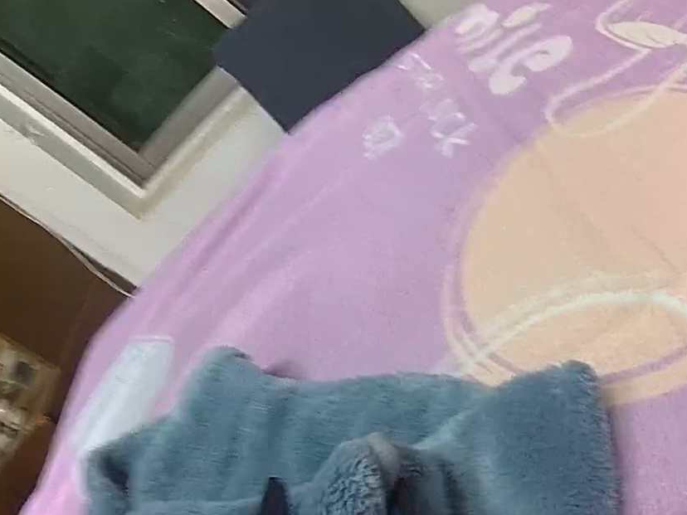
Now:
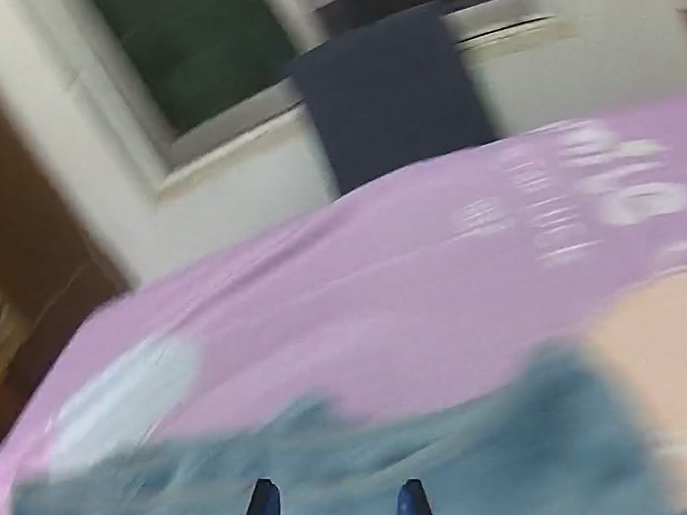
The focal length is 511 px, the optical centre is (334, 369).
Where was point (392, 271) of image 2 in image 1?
[311, 212]
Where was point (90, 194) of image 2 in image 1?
[78, 227]
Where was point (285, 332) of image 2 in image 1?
[231, 300]
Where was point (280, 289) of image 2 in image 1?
[227, 261]
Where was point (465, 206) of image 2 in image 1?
[370, 128]
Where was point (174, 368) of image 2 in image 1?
[154, 363]
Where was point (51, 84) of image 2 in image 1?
[6, 141]
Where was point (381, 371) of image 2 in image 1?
[302, 310]
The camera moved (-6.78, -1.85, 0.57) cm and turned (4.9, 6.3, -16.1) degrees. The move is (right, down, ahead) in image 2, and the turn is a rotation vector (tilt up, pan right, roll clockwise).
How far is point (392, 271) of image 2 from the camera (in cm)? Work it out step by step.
Same point in image 1: (311, 212)
Lens distortion: small
With the camera's turn undone = (311, 212) rotated by (-4.9, -6.3, 16.1) degrees = (294, 249)
Shift in x = 294 - 392 = -98 px
Pixels from centre = 294 - 334 = -40 px
Depth = (focal length * move right - pixels from centre * move ahead) / shift = (511 * (-6.78) - (-40) * 0.57) / (-98) = (-3464.58 - (-22.8)) / (-98) = -3441.78 / (-98) = 35.1 cm
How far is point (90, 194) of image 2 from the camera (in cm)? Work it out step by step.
Same point in image 1: (78, 227)
Lens distortion: too large to triangulate
Estimated depth: about 125.7 cm
